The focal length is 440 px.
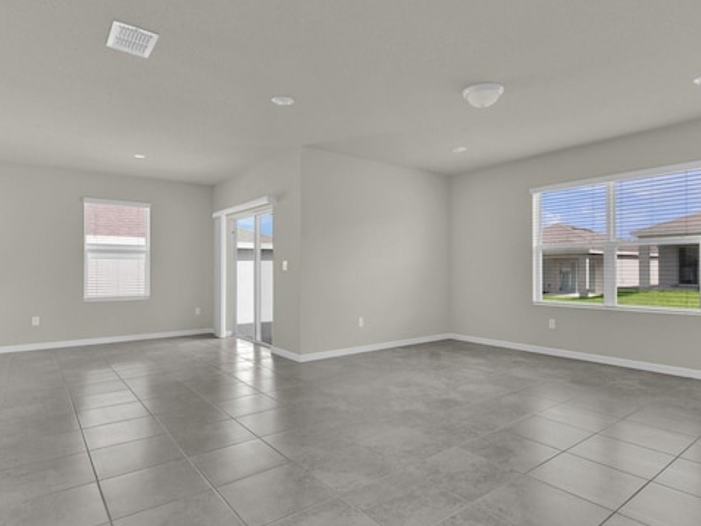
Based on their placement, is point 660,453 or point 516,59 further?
point 516,59

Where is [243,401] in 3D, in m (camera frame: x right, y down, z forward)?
(-0.92, 1.20, 3.81)

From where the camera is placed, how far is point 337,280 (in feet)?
19.1

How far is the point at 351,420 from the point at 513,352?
3.42 metres

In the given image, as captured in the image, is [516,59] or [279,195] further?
[279,195]

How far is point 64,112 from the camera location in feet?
14.2

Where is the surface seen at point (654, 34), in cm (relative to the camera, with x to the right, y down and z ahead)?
(198, -148, 286)

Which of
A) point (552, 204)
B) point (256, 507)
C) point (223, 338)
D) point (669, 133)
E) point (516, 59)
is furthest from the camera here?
point (223, 338)

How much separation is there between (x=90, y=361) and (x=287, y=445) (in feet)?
12.7

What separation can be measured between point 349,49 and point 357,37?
161 mm

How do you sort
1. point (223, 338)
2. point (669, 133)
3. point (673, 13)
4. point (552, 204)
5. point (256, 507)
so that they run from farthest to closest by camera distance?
point (223, 338), point (552, 204), point (669, 133), point (673, 13), point (256, 507)

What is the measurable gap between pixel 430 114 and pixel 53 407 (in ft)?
14.0

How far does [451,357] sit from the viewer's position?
566cm

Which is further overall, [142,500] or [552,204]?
[552,204]

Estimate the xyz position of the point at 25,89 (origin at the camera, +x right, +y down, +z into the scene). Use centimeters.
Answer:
(-269, -144, 378)

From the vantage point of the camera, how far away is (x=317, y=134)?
500 cm

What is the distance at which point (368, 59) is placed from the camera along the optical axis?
3235 millimetres

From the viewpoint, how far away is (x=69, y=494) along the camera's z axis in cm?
224

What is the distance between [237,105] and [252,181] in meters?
2.56

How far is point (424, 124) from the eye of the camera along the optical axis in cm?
466

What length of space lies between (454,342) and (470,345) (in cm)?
31

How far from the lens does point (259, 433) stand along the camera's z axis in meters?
3.04

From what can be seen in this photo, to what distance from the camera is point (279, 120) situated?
4509 mm
